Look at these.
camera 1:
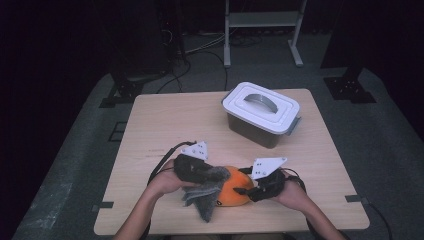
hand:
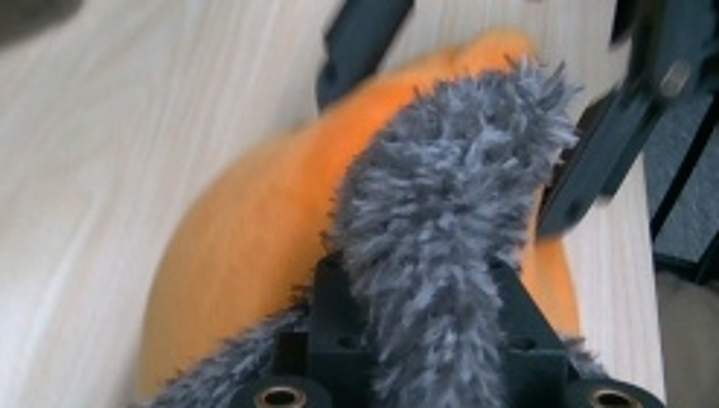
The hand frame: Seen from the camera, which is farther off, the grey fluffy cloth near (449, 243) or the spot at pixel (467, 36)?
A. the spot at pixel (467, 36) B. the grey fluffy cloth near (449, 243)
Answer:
A
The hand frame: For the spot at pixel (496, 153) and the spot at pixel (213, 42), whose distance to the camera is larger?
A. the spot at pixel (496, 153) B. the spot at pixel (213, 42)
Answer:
B
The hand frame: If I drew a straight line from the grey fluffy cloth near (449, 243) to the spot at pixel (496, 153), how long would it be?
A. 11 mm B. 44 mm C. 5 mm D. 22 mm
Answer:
D
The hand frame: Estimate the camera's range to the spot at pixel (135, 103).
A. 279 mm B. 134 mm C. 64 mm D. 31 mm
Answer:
A
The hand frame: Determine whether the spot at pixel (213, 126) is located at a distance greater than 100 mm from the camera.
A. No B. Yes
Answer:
B
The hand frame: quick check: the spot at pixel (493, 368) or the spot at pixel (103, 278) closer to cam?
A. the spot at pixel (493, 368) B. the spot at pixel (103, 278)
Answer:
A
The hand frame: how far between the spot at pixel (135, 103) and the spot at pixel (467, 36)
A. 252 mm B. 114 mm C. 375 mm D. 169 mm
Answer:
D
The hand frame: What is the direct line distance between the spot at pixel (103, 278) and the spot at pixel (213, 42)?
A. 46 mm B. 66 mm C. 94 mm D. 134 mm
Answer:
D
